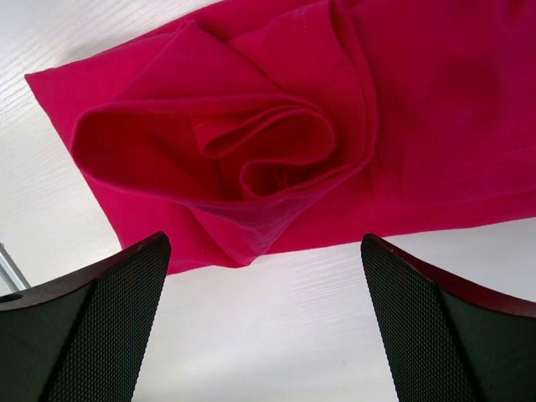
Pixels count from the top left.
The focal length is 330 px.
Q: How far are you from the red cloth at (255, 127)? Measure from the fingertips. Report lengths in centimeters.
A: approx. 5.9 centimeters
